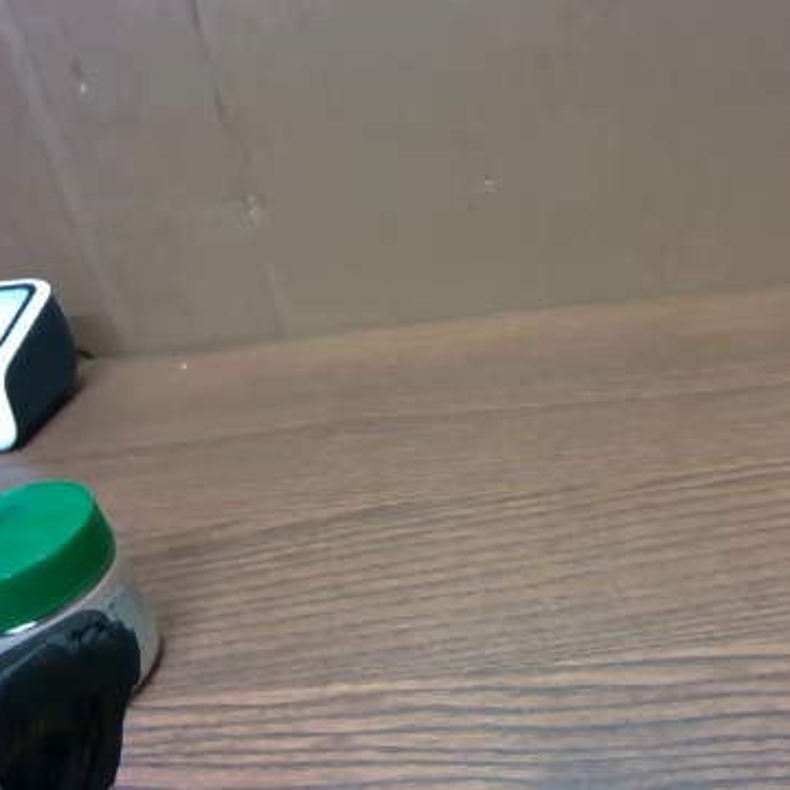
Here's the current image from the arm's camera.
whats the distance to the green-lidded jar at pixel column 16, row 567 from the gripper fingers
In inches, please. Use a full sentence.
The straight-line distance between the gripper tips and the green-lidded jar at pixel column 16, row 567 is 9.5 inches.
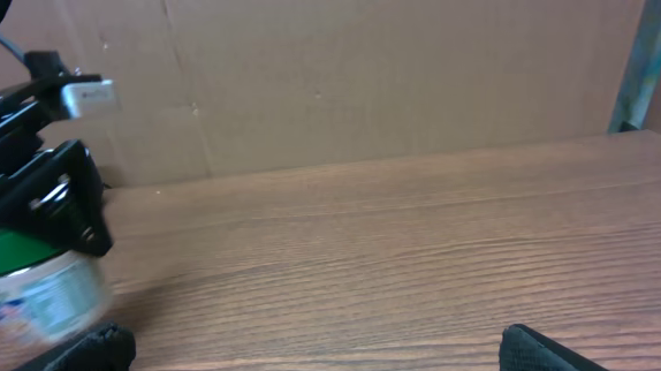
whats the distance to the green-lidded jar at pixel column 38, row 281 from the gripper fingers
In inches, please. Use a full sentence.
The straight-line distance between the gripper tips and the green-lidded jar at pixel column 38, row 281 is 9.0 inches.
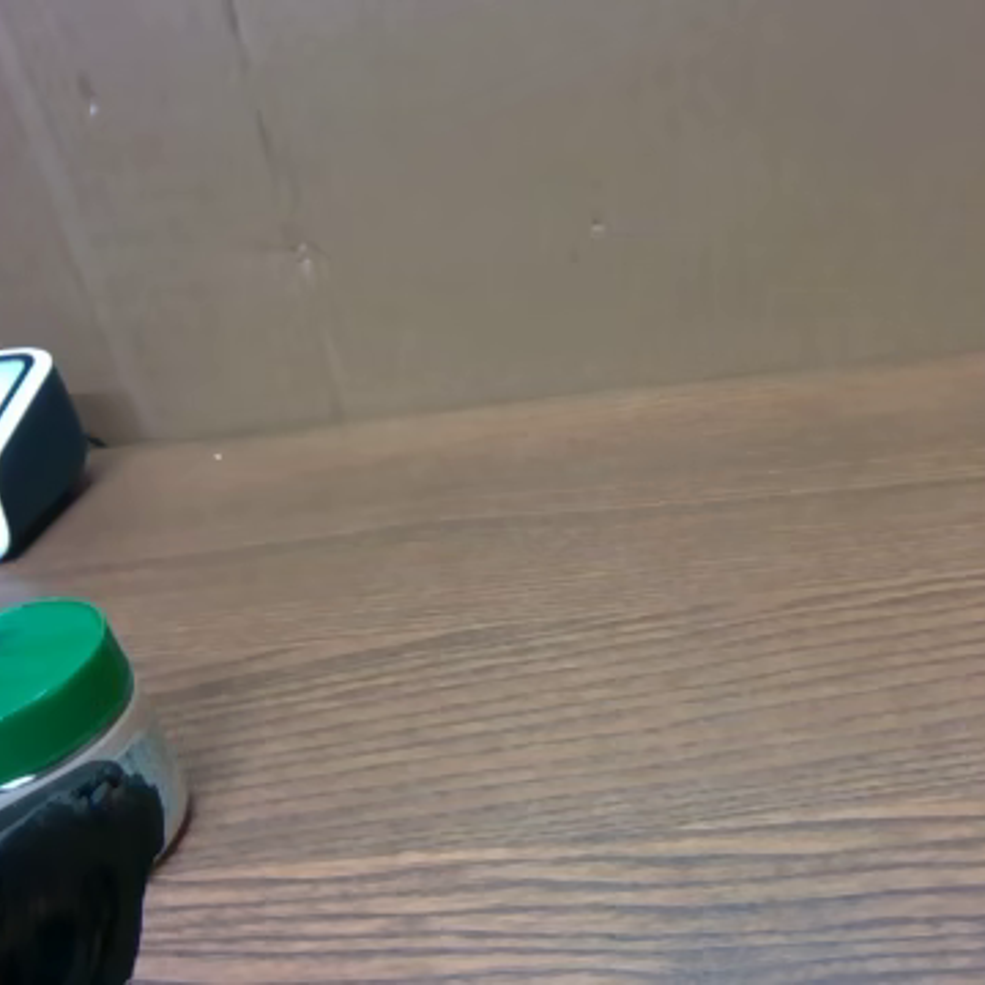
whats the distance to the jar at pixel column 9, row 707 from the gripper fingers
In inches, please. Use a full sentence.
The straight-line distance between the gripper tips and the jar at pixel column 9, row 707 is 9.5 inches.
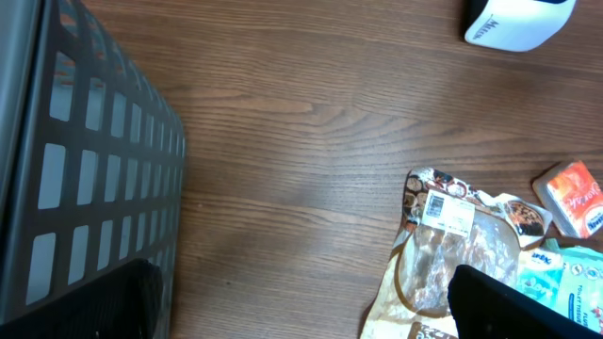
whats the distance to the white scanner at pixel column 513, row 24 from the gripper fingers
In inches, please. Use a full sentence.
The straight-line distance between the gripper tips and the white scanner at pixel column 513, row 24 is 15.0 inches.
